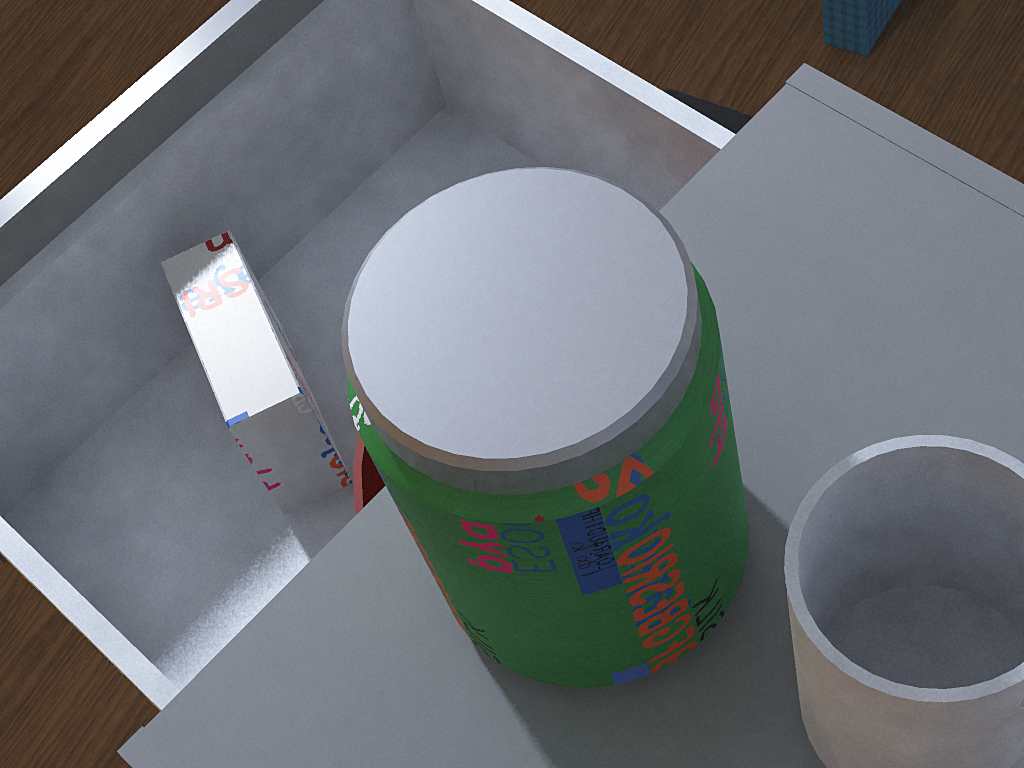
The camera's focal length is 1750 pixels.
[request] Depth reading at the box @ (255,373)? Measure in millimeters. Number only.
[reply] 620
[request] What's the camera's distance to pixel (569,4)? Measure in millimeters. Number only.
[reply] 2253
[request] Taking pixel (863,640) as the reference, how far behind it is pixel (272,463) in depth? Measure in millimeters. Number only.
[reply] 170
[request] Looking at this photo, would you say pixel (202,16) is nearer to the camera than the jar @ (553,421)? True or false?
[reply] false
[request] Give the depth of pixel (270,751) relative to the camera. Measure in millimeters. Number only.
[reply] 486
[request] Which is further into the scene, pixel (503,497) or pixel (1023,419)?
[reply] pixel (1023,419)
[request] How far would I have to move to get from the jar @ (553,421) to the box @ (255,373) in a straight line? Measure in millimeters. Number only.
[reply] 264
